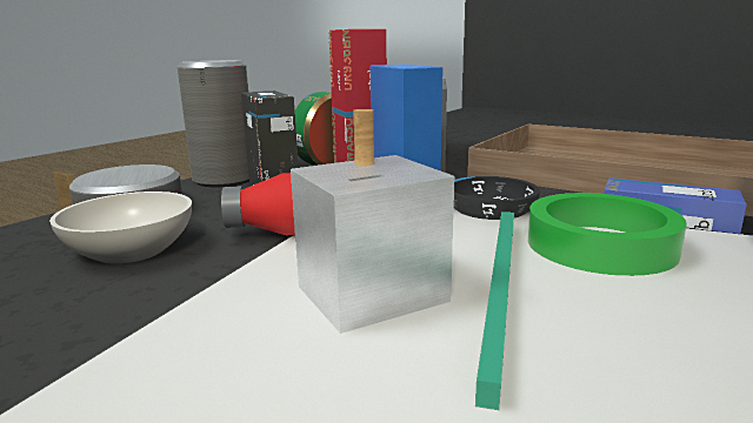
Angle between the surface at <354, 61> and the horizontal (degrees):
90
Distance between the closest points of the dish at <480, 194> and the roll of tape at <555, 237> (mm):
18
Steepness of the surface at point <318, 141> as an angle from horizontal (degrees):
90
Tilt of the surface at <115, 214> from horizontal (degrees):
59
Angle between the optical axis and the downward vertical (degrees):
72
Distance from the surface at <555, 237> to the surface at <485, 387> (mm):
157
